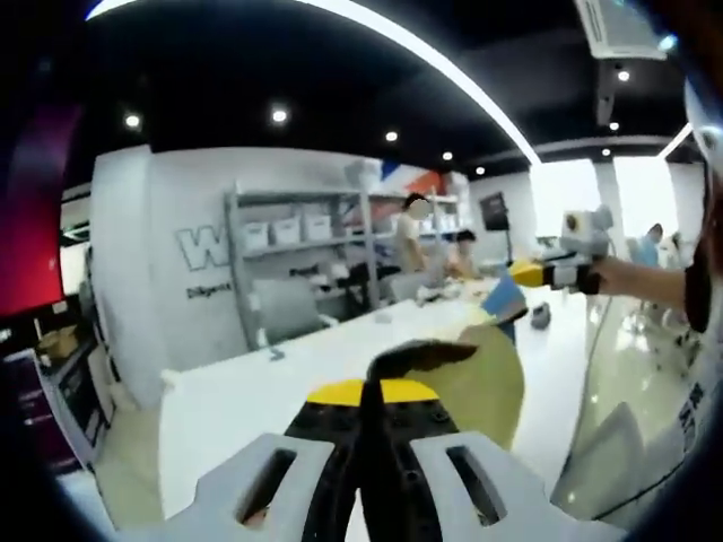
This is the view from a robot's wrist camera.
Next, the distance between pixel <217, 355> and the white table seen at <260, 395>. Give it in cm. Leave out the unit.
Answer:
196
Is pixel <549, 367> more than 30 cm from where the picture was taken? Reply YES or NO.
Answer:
YES
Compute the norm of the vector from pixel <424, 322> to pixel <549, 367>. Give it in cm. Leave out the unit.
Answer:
77
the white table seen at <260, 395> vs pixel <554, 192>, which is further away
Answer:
pixel <554, 192>
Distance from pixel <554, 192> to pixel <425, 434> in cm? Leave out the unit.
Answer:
489
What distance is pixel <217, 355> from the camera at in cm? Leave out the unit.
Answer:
217
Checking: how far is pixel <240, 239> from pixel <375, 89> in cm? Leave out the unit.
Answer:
221
